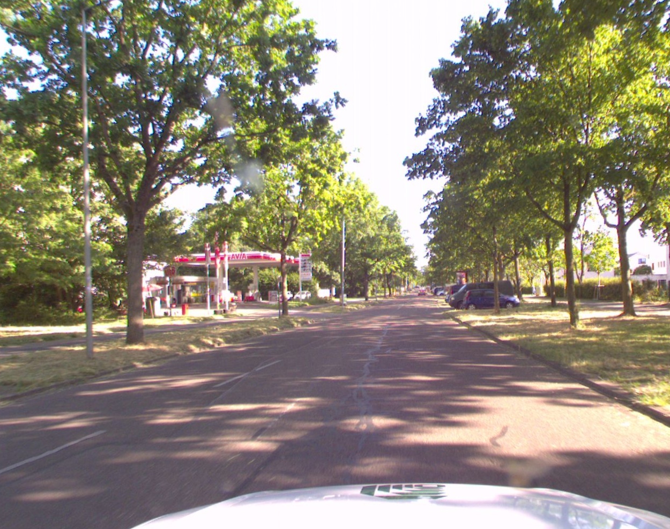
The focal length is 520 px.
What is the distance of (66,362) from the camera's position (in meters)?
12.6

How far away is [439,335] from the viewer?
17167mm

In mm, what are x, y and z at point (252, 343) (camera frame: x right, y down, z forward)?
(-2751, 2737, 18524)

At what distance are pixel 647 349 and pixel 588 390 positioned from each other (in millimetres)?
4536

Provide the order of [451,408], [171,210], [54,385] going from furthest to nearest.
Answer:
[171,210]
[54,385]
[451,408]

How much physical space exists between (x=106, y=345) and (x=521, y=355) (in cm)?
1248

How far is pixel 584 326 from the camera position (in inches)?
690

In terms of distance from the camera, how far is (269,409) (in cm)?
687

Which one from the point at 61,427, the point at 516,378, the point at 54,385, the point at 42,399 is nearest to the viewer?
the point at 61,427

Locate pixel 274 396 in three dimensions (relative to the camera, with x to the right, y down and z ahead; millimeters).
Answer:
(-831, 1914, 7718)

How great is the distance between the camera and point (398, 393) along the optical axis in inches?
292

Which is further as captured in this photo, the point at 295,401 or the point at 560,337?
the point at 560,337

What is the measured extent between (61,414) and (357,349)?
7.26 metres

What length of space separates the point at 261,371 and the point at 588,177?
1154 centimetres

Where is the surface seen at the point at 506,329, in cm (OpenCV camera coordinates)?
(606, 223, 1748)

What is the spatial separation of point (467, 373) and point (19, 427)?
671 centimetres

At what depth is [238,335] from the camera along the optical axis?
66.2 ft

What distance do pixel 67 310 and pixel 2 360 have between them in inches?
859

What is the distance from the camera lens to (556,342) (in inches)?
490

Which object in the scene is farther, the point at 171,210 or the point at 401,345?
the point at 171,210

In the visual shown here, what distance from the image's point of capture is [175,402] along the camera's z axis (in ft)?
26.4

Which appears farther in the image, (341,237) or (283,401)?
(341,237)

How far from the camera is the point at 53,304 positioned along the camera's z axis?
40631mm
